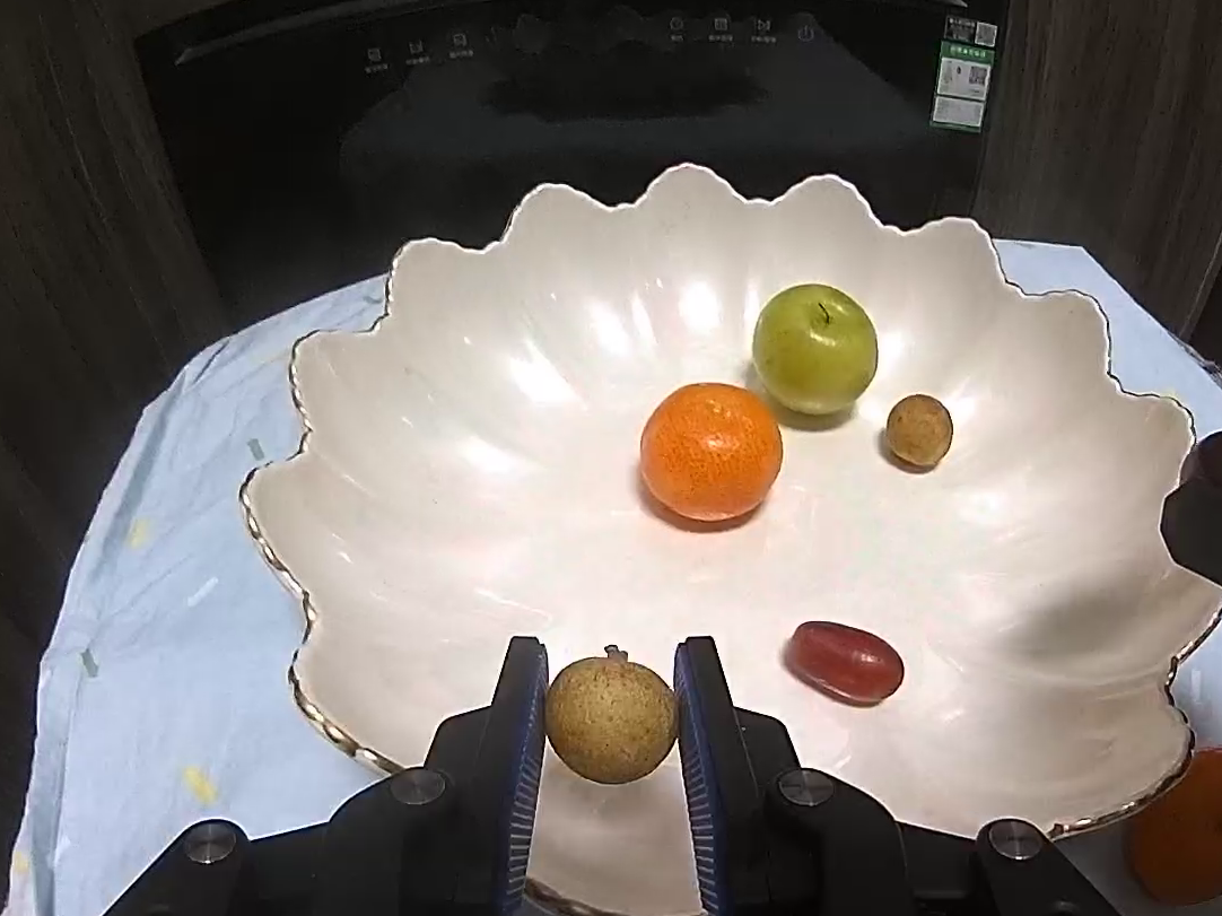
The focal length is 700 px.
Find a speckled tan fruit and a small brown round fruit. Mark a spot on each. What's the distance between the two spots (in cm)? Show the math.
Speckled tan fruit: pixel (613, 722), depth ≈ 10.1 cm
Small brown round fruit: pixel (918, 428), depth ≈ 22.7 cm
Offset in the image plane ≈ 12.1 cm
Depth offset = 22.7 - 10.1 = 12.6 cm
Total distance = sqrt(offset in the image plane^2 + depth offset^2) = sqrt(12.1^2 + 12.6^2) = 17.5 cm
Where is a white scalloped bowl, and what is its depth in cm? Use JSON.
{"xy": [438, 437], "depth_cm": 23.4}
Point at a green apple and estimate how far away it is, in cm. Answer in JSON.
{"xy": [813, 349], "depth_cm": 23.1}
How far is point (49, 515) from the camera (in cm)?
32.6
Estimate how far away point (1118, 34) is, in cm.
32.7
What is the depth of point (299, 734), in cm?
18.3
